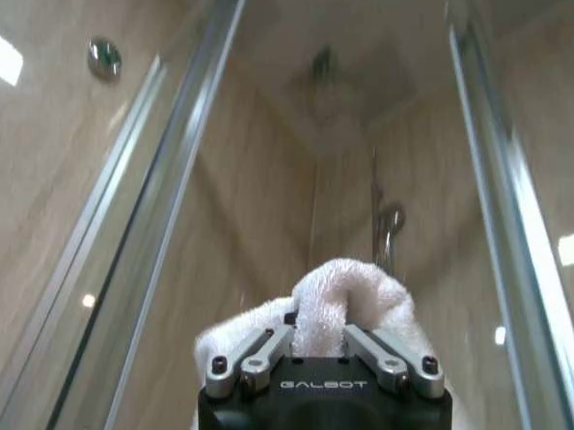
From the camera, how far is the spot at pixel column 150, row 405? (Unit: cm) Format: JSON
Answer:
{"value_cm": 83.9}
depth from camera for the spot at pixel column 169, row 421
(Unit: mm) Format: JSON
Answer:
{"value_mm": 860}
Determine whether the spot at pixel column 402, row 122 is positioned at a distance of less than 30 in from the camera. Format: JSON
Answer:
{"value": false}
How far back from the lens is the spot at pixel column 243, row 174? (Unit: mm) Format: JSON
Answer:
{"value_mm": 1266}
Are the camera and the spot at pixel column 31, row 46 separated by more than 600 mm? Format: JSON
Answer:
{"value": true}
